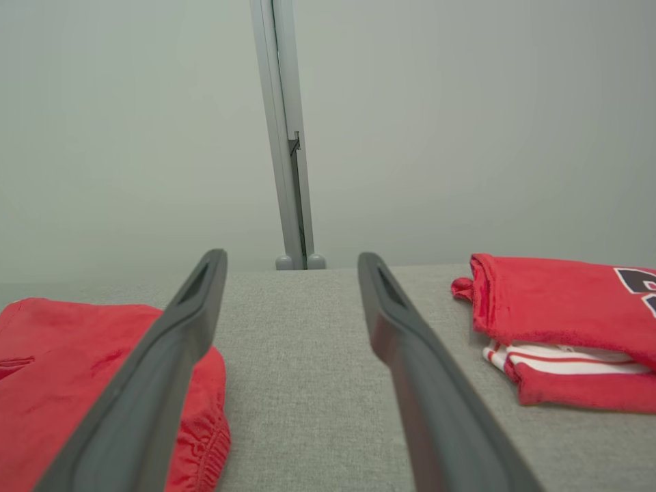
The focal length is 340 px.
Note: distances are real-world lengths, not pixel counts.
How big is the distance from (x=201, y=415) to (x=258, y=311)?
6.31 inches

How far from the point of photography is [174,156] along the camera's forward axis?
0.647 metres

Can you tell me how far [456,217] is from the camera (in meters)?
0.673

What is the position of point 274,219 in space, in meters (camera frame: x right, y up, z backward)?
(-0.113, 0.057, -0.697)

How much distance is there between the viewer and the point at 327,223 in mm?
695

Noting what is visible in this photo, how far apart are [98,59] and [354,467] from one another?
75.5 cm

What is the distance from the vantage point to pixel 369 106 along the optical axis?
1.947 ft

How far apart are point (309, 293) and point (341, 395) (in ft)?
0.487

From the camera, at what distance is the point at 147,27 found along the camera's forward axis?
0.550m

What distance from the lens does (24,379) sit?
0.213 metres

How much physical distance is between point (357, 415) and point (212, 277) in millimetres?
181

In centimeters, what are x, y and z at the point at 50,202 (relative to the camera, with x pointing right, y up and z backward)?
(-64.1, 10.1, -70.6)

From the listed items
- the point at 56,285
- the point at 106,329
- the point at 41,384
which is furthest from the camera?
the point at 56,285

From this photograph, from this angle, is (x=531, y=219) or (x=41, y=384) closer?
(x=41, y=384)

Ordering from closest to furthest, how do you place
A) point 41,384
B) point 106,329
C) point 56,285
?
1. point 41,384
2. point 106,329
3. point 56,285

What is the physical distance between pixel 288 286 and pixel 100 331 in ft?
0.643

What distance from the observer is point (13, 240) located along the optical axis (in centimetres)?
75.8

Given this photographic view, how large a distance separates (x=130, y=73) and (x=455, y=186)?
2.117ft

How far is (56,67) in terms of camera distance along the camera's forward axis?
1.908 feet

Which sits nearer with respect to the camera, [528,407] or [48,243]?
[528,407]

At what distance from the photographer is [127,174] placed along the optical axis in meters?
0.669

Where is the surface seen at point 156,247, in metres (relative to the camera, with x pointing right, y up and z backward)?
(-0.396, -0.001, -0.741)
